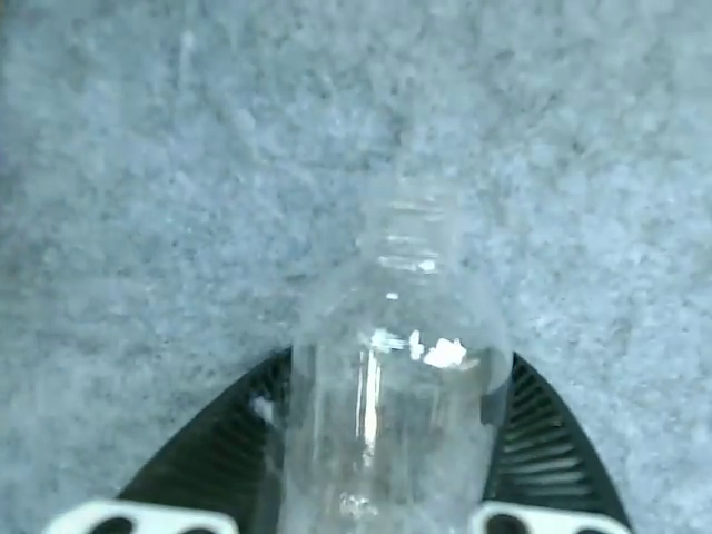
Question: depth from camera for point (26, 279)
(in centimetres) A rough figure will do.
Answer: 11

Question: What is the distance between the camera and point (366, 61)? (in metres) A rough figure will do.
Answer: 0.10

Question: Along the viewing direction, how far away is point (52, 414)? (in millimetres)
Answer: 120

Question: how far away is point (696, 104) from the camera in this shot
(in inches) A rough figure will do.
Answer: 4

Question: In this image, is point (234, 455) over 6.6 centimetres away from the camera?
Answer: yes

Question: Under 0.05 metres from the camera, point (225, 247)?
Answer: no

